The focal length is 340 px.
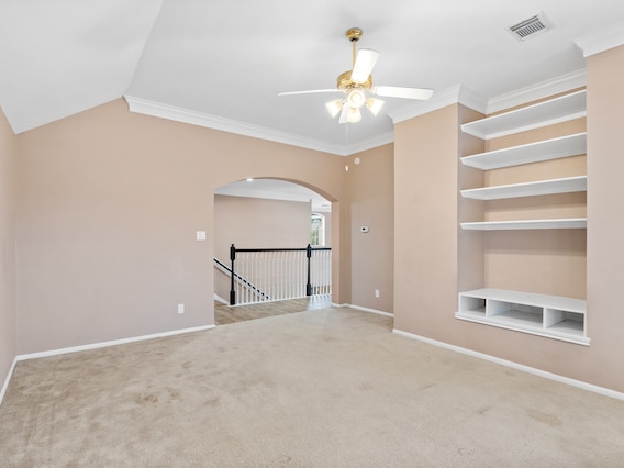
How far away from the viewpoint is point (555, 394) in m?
2.83

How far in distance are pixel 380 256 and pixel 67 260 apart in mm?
4271

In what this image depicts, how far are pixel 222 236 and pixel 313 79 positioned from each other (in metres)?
6.90

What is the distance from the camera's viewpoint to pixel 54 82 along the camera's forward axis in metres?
2.81

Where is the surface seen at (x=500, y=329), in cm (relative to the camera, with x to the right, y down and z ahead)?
(192, 97, 354)

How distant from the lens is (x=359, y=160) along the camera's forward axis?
605 cm

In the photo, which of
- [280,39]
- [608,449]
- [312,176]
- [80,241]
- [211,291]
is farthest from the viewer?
[312,176]

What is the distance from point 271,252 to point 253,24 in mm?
5484

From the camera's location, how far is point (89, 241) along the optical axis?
387 centimetres

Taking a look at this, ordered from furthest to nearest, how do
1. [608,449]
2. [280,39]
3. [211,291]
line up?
[211,291], [280,39], [608,449]

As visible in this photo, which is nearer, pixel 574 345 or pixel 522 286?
pixel 574 345

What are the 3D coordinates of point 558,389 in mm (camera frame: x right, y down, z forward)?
(2085, 1315, 2935)

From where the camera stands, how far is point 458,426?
2344 millimetres

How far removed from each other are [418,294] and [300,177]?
266 centimetres

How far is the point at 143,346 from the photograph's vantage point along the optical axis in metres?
3.95

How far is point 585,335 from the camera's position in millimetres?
2969

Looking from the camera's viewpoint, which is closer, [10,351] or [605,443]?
[605,443]

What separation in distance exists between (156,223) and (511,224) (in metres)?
4.09

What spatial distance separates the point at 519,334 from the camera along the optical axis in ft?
11.1

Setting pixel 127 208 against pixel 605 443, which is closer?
pixel 605 443

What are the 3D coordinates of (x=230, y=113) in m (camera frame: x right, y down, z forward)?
(-1.08, -1.59, 4.54)

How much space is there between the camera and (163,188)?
4344 millimetres

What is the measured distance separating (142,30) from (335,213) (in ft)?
14.0
